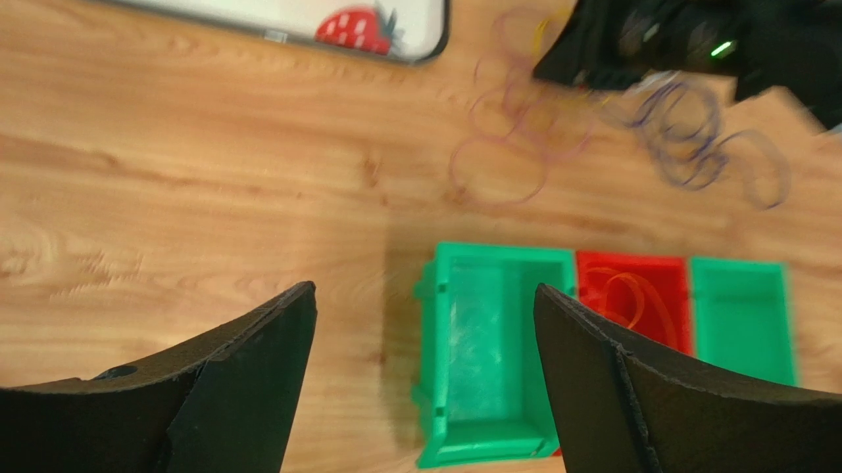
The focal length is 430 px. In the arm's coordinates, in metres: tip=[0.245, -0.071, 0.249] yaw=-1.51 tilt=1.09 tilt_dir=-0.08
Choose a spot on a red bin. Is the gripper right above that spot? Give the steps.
Red bin: at (633, 271)
Going straight down, the gripper lands at: (351, 312)
Offset right in the image ≈ 0.247 m
Offset up in the image ≈ 0.040 m
Image right, in the arm's axes = (cos(yaw), sin(yaw)) = (cos(-1.51), sin(-1.51)) = (0.061, -0.998)
Image up, in the arm's axes = (-sin(yaw), cos(yaw)) = (0.998, 0.061)
Move = offset right * image right + offset up * image up = 0.247 * (0.061, -0.998) + 0.040 * (0.998, 0.061) = (0.055, -0.244) m
Goal = tip + move = (0.245, -0.071) + (0.055, -0.244) = (0.300, -0.315) m
Length of the move = sqrt(0.055^2 + (-0.244)^2) = 0.250 m
Lined up (within 0.02 m)? 0.250 >= 0.02, so no
